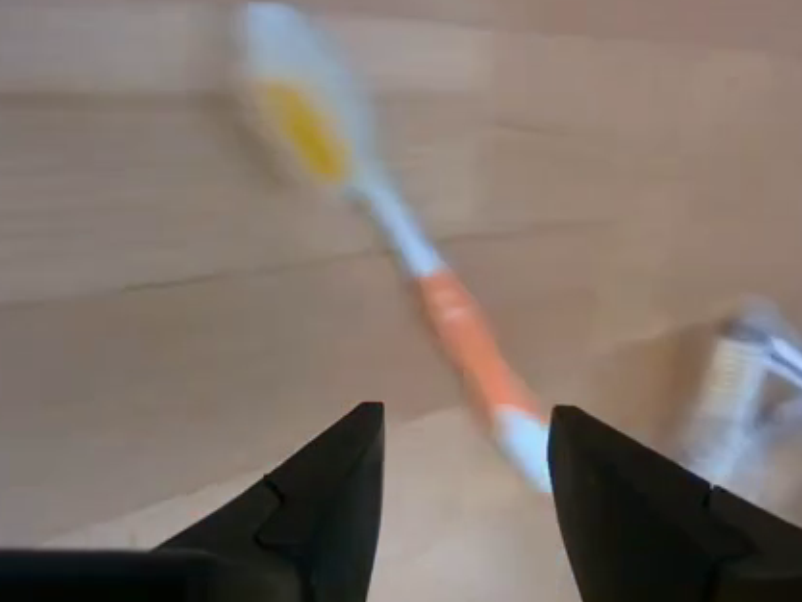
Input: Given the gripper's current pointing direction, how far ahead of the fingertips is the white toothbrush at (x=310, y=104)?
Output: 3.0 centimeters.
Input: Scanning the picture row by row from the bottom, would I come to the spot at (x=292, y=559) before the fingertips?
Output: Yes.
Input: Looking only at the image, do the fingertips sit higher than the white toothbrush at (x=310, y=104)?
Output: No.
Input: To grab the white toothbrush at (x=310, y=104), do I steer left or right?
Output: Left.
